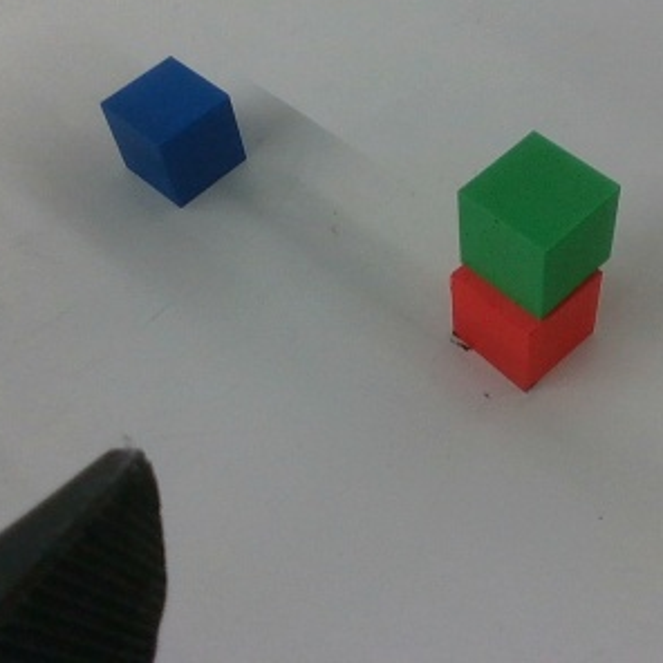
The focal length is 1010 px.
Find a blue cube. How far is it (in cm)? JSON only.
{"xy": [173, 133], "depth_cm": 52.9}
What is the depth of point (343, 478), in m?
0.460
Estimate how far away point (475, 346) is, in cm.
49.5
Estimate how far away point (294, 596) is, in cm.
42.8
